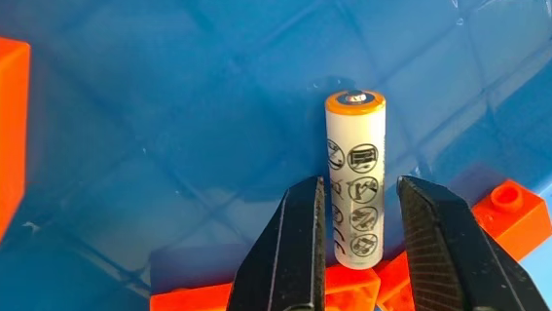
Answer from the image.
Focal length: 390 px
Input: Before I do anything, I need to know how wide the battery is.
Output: 13 mm
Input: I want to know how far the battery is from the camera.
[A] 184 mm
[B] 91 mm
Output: B
